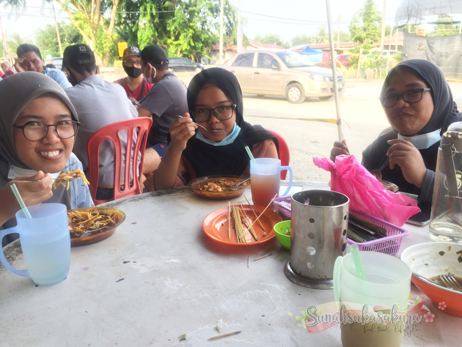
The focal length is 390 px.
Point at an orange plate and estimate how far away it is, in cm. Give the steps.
Position in the image: (222, 228)
Opposite edges: (202, 227), (281, 221)
Span in pixels = sqrt((281 - 202)^2 + (227 - 221)^2) = 79 px
Actual span ≈ 19.0 cm
Depth = focal length * actual span / span in pixels = 390 * 19.0 / 79 = 93.8 cm
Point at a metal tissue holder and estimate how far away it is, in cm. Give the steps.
Position in the image: (316, 237)
Opposite edges: (308, 287), (324, 190)
Span in pixels = sqrt((324 - 308)^2 + (287 - 190)^2) = 98 px
Actual span ≈ 17.3 cm
Depth = focal length * actual span / span in pixels = 390 * 17.3 / 98 = 68.8 cm
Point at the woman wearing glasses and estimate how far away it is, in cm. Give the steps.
Position in the image: (215, 134)
Opposite edges: (159, 189), (241, 92)
Span in pixels = sqrt((241 - 159)^2 + (189 - 92)^2) = 127 px
Actual span ≈ 44.9 cm
Depth = focal length * actual span / span in pixels = 390 * 44.9 / 127 = 137.9 cm
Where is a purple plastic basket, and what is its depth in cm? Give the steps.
Position in the image: (368, 245)
Opposite edges: (274, 203), (400, 241)
Span in pixels = sqrt((400 - 274)^2 + (241 - 203)^2) = 132 px
Actual span ≈ 26.3 cm
Depth = focal length * actual span / span in pixels = 390 * 26.3 / 132 = 77.7 cm
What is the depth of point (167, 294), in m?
0.70
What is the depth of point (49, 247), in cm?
70.6
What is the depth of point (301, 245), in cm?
70.9
